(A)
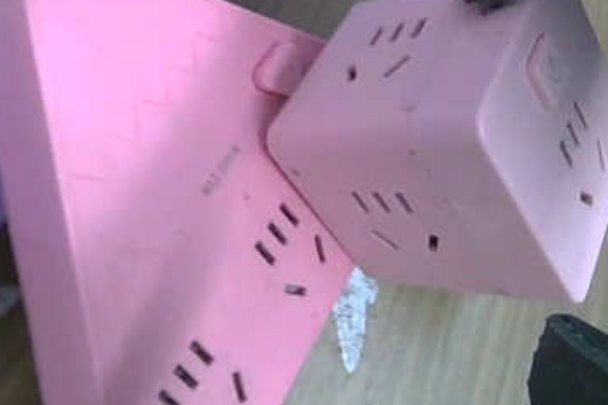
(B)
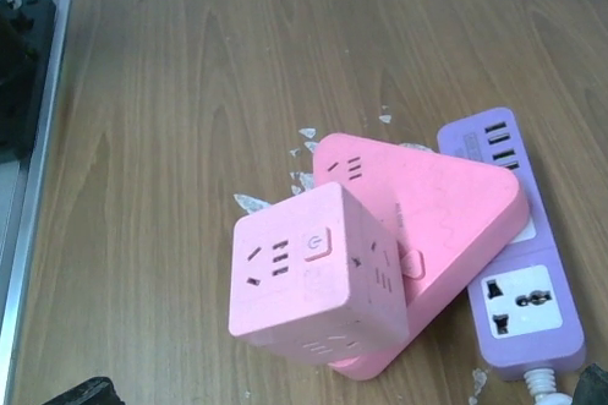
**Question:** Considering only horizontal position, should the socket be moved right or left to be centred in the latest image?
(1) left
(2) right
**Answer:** (1) left

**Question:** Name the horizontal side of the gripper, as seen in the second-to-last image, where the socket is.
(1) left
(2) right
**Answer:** (1) left

